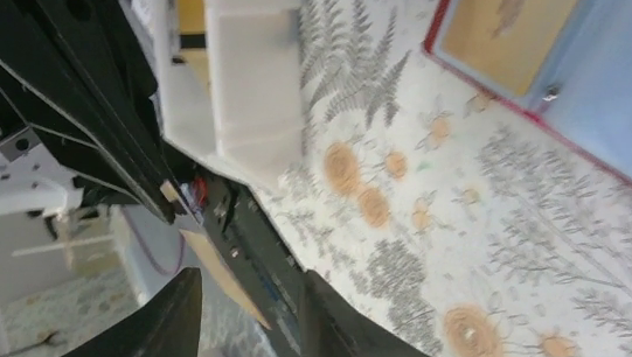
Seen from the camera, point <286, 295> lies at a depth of 0.479 m.
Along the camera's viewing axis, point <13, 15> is 0.164 m out.
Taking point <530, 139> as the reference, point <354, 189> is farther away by 0.115 m.
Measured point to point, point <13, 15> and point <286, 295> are 0.365 m apart.
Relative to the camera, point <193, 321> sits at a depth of 0.126 m.
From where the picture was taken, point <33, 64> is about 0.167 m away.
